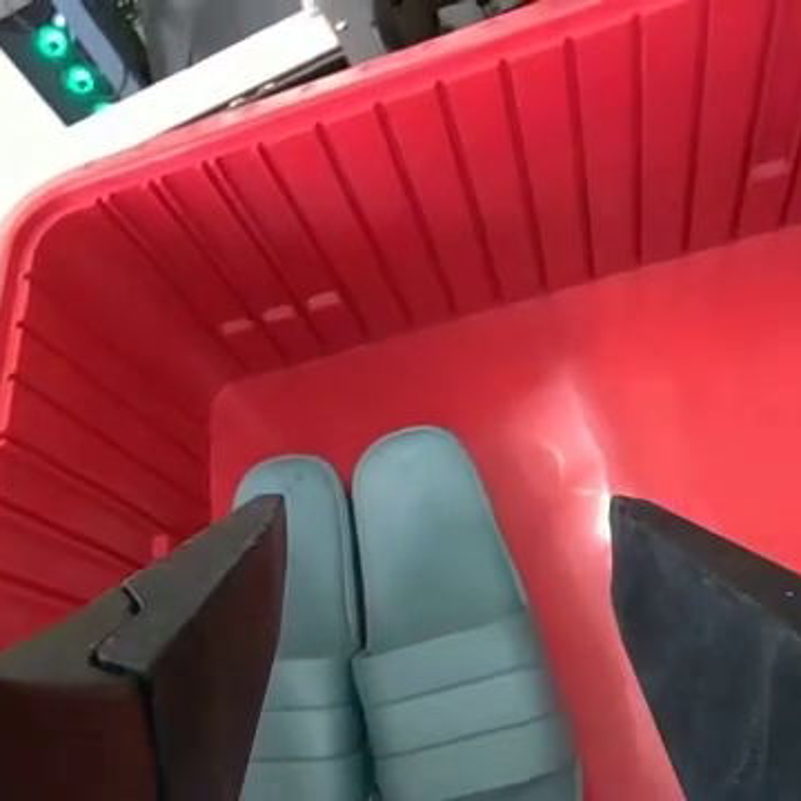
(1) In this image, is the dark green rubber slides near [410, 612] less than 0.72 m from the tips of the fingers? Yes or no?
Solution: yes
